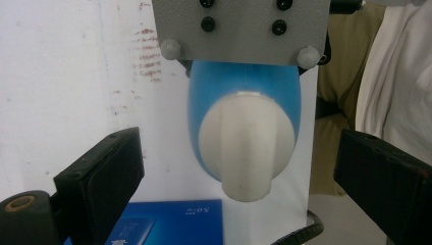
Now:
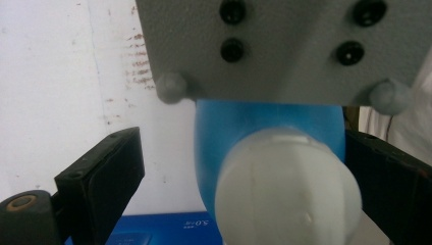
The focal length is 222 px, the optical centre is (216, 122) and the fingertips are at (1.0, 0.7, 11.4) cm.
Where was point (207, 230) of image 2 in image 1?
[207, 215]
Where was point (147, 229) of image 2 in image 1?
[151, 214]
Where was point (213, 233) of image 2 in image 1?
[213, 219]
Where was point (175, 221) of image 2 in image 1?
[178, 207]
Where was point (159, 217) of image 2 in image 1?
[162, 205]
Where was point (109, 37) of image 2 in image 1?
[118, 31]
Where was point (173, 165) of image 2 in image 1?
[176, 155]
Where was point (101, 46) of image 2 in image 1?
[110, 40]
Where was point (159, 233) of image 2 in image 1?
[162, 218]
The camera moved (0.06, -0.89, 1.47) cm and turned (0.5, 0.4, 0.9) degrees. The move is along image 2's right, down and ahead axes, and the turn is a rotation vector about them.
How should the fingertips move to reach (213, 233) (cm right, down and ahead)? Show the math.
Match in image 1: (213, 219)
Lens distortion: small
With the camera's turn undone = (213, 219) rotated by (-0.5, -0.4, -0.9) degrees = (213, 221)
Disparity in y = 221 − 233 = -12 px
Pixels from centre = 221 − 122 = 99 px
Depth = (focal length × move down − pixels from centre × move ahead) ÷ disparity = (222 × (-0.89) − 99 × 1.47) ÷ (-12) = (-197.58 − 145.53) ÷ (-12) = -343.11 ÷ (-12) = 28.6 cm
Right of the camera = (x − centre x) × depth ÷ focal length = (213 − 216) × 28.6 ÷ 222 = -0.4 cm
Down from the camera = (y − centre y) × depth ÷ focal length = (233 − 122) × 28.6 ÷ 222 = 14.3 cm
Offset = (right, down, depth) − fingertips = (-0.4, 14.3, 28.6) − (1.0, 0.7, 11.4) = (-1.4, 13.6, 17.2) cm
Between the fingers? no
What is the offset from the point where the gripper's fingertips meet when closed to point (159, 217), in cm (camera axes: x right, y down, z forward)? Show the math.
Match in image 1: (162, 205)
Lens distortion: small
With the camera's turn undone = (162, 205) rotated by (-0.5, -0.4, -0.9) degrees = (162, 208)
Disparity in y = 208 − 217 = -9 px, too small to triangulate
Estimated depth ≈ 32.7 cm
Right of the camera = (x − centre x) × depth ÷ focal length = (159 − 216) × 32.7 ÷ 222 = -8.4 cm
Down from the camera = (y − centre y) × depth ÷ focal length = (217 − 122) × 32.7 ÷ 222 = 14.0 cm
Offset = (right, down, depth) − fingertips = (-8.4, 14.0, 32.7) − (1.0, 0.7, 11.4) = (-9.4, 13.3, 21.3) cm
Between the fingers? no
